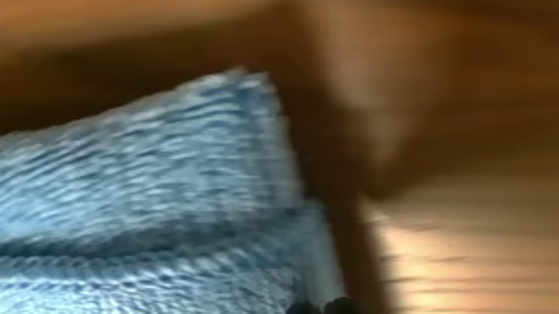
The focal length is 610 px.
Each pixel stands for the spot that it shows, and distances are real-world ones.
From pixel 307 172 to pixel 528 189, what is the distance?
0.039 m

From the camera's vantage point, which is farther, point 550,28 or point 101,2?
point 101,2

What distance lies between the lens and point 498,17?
0.094m

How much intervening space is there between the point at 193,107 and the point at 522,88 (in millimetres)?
55

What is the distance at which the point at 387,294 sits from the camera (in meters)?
0.118

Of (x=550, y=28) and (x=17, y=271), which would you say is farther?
(x=17, y=271)

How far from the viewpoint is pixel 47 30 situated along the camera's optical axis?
0.391 ft

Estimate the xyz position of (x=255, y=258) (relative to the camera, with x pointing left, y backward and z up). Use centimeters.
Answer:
(0.4, -10.7, -1.8)

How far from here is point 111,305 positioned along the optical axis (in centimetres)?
11.7

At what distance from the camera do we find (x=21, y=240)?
0.390 ft

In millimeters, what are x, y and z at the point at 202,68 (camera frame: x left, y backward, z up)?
(14, -112, 16)

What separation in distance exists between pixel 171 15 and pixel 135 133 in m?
0.023

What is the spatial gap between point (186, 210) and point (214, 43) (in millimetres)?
30

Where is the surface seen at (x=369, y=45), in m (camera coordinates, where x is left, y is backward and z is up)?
(-0.015, -0.102, 0.019)

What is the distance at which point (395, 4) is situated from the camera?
9.8cm

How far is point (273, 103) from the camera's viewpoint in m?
0.109

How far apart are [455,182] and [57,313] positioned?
0.079m

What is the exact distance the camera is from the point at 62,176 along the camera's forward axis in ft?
0.363

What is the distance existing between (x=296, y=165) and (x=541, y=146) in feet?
0.142

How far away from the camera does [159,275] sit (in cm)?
11.2

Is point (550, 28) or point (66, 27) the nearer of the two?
point (550, 28)
